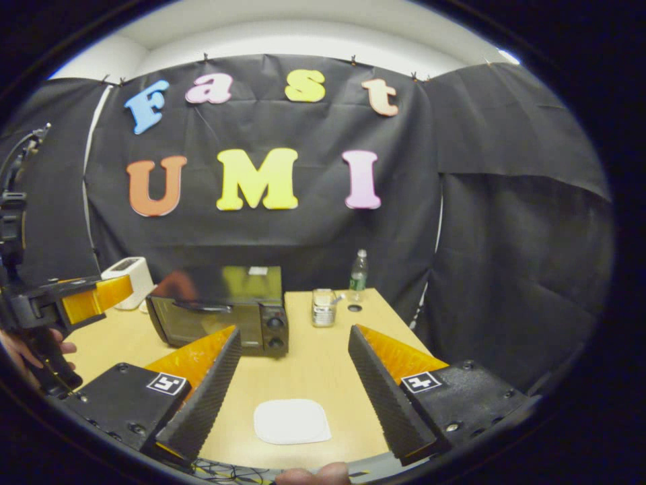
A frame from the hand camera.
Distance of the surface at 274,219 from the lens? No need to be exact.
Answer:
93 centimetres
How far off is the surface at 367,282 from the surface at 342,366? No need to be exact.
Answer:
65 centimetres
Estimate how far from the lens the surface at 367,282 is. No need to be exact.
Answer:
108 centimetres
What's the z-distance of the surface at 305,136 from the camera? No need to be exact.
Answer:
89 centimetres
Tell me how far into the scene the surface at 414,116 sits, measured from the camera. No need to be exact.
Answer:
97 centimetres
